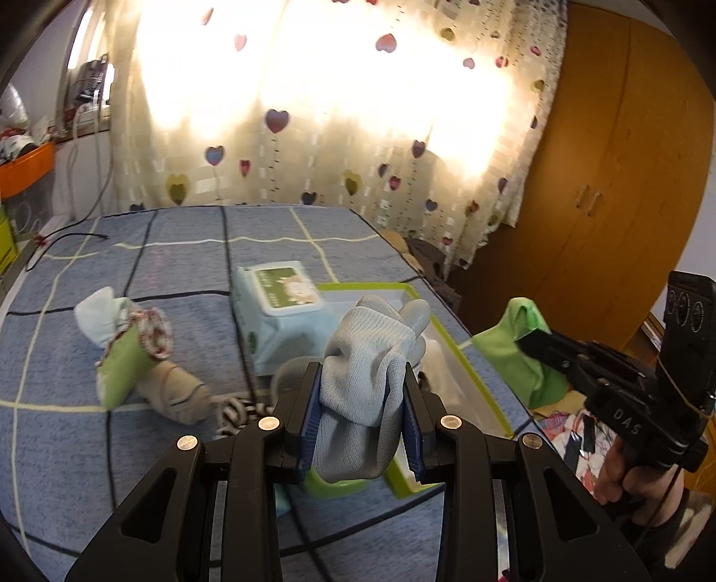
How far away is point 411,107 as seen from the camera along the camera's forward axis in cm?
67.0

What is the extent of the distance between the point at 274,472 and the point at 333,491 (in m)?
0.137

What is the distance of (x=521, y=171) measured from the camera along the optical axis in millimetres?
810

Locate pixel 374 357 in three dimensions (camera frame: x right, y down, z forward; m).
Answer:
(0.007, 0.022, 0.104)

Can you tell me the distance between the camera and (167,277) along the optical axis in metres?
0.338

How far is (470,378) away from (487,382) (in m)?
0.055

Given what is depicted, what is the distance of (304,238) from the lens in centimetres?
53.3

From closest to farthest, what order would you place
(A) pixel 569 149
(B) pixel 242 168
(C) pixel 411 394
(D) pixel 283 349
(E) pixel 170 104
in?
(C) pixel 411 394 < (D) pixel 283 349 < (E) pixel 170 104 < (B) pixel 242 168 < (A) pixel 569 149

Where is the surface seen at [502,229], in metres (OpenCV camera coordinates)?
(0.595, -0.288, 0.979)

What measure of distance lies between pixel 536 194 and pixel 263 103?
96.7 cm

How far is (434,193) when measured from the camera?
928 millimetres

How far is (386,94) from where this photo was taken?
0.602m

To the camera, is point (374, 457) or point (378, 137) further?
point (378, 137)

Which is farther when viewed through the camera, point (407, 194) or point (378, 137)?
point (407, 194)

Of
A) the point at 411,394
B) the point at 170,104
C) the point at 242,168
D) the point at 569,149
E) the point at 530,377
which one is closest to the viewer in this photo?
the point at 411,394

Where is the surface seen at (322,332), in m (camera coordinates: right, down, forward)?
(-0.033, 0.032, 0.274)

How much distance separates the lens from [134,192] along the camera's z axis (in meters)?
0.427

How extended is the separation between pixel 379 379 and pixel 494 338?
0.139 m

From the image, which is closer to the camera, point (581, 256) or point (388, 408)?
point (388, 408)

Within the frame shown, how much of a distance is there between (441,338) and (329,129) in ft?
1.867

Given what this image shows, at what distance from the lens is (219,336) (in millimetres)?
297

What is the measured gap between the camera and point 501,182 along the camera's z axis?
826 millimetres

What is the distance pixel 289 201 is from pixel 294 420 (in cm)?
70.8
